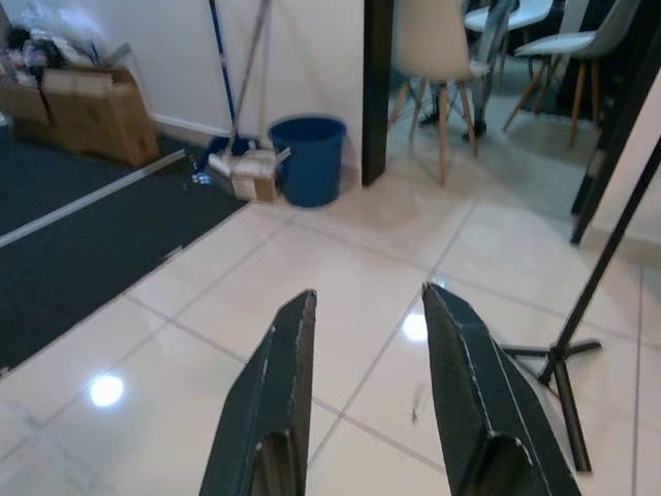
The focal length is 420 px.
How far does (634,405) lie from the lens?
946 mm

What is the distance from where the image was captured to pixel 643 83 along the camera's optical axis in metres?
1.068

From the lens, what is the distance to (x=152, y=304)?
1.235 m

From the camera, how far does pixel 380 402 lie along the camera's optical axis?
0.968 metres

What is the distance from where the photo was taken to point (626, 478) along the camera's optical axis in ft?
2.748

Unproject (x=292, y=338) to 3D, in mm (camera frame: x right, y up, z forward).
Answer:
(-8, -18, 84)

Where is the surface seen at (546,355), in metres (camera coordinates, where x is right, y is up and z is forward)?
(0.480, -0.240, 0.948)

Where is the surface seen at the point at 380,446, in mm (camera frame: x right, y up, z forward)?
(99, -417, 892)

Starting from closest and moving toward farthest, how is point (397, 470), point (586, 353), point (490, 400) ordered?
point (490, 400) < point (397, 470) < point (586, 353)

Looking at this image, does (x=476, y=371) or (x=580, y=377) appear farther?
(x=580, y=377)

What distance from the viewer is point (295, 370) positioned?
75 millimetres

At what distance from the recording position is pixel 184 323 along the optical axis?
1.168 metres

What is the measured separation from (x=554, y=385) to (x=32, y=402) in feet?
3.993

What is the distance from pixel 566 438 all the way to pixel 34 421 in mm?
1171

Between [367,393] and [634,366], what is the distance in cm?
65.1

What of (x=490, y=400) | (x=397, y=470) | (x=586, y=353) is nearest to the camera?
(x=490, y=400)

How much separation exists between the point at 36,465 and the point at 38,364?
286 millimetres

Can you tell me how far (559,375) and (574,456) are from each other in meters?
0.157

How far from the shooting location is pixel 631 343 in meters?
1.066

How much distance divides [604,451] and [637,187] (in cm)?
55.1

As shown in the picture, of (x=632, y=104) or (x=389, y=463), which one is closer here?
(x=389, y=463)

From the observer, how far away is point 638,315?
3.720 feet

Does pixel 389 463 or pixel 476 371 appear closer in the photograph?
pixel 476 371
